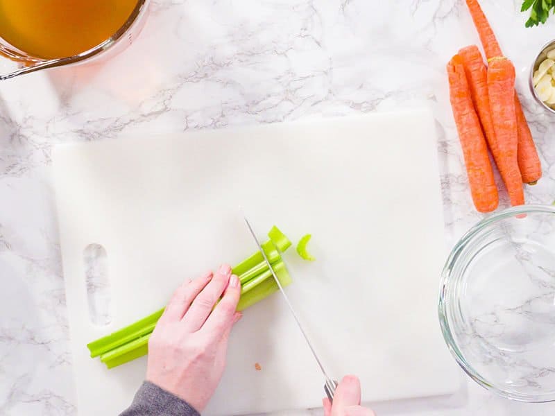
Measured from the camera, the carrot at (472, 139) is 97 cm away.
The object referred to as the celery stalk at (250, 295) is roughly 25 cm long.
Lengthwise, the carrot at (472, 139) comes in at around 18 cm.
